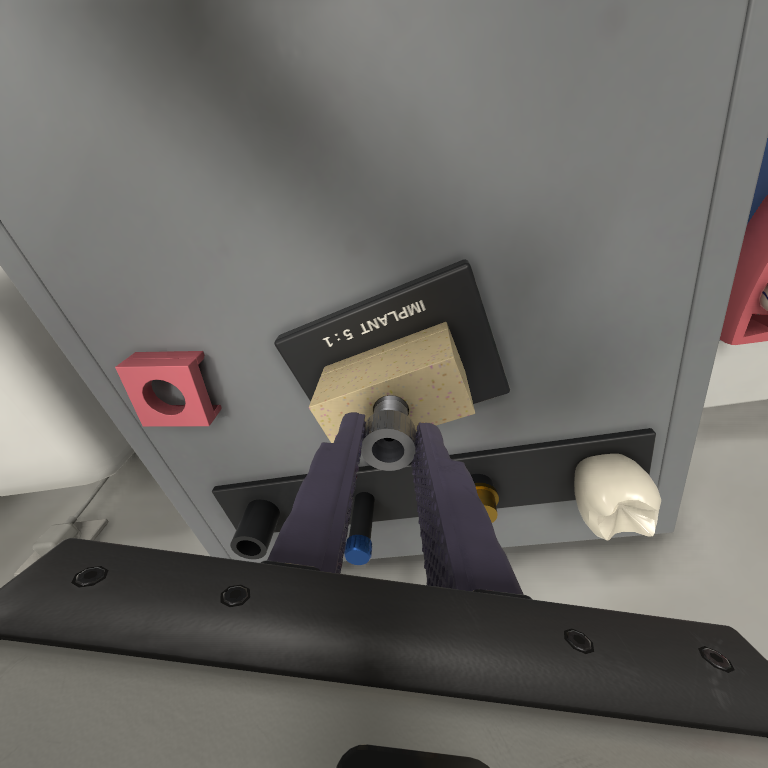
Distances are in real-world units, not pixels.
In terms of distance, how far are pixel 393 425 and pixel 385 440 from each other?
19 mm

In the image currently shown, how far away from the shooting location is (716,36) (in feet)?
0.602

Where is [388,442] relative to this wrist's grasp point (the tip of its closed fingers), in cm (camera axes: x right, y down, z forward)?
(0.0, 0.2, 0.2)

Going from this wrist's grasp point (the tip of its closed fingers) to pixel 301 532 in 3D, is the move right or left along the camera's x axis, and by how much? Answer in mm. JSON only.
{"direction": "left", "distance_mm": 24}

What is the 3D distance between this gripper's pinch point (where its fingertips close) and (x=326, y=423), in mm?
47

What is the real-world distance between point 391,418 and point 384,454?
2.2cm

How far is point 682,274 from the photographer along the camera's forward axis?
24.1 cm

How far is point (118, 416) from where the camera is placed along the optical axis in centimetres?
32.8

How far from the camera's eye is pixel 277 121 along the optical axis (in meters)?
0.211

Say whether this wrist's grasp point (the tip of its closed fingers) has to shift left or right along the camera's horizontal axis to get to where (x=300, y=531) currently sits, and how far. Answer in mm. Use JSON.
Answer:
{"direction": "left", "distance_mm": 24}

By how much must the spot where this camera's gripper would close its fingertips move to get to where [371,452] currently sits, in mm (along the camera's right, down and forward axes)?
(-9, 6, -8)

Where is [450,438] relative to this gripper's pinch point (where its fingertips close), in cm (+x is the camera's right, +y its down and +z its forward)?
(5.2, 1.6, 11.3)

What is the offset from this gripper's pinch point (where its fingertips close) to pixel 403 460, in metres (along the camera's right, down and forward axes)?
(0.008, 0.010, -0.006)

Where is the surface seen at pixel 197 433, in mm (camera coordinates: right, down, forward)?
(-160, 43, 332)

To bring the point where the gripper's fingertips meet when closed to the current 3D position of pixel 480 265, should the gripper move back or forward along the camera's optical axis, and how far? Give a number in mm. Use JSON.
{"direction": "forward", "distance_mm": 39}

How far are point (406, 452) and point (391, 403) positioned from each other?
3.3 cm

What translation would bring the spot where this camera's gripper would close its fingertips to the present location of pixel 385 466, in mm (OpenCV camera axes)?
(-2, 14, -3)

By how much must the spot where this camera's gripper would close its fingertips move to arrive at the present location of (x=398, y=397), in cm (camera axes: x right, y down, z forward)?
(0.6, -2.1, 1.7)

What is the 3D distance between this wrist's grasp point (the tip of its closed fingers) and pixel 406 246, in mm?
121

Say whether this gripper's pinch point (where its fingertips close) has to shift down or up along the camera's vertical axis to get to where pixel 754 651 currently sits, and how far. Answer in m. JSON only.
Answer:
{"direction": "down", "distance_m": 0.019}
